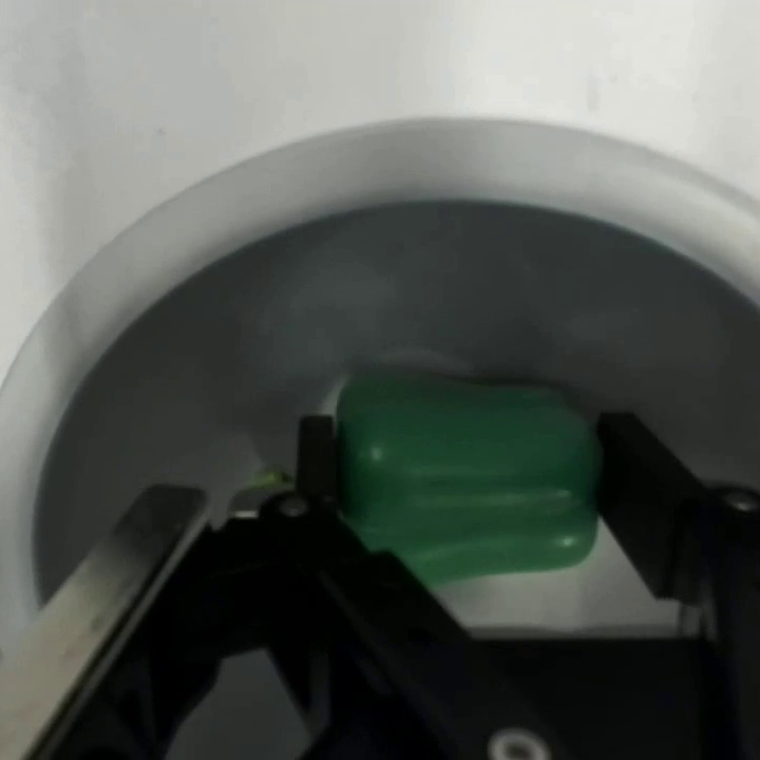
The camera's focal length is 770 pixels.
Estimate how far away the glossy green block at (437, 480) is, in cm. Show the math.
Real span ≈ 4.4 cm
Edges: (339, 474), (597, 490)
Span in the image = √((597 - 339)² + (490 - 474)²) = 258 px
Depth = focal length × real span / span in the image = 770 × 4.4 / 258 = 13.1 cm
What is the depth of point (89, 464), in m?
0.13
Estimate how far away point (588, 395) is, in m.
0.13
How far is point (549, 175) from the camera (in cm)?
10.9
